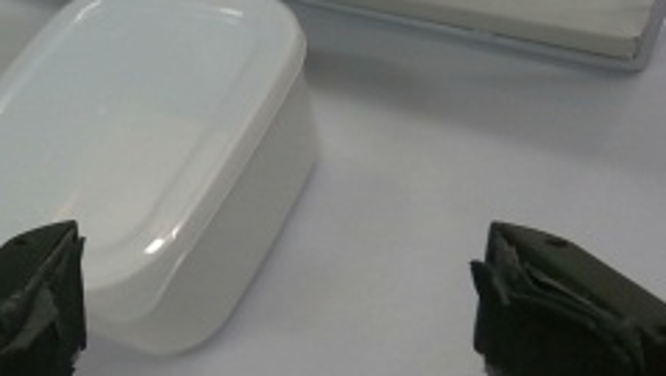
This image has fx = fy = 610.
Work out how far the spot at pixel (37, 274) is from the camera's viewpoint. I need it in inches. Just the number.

3.0

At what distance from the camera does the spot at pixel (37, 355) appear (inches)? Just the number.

2.9

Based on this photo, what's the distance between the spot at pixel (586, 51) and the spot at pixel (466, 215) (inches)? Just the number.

3.3

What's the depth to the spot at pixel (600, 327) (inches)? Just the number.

3.1

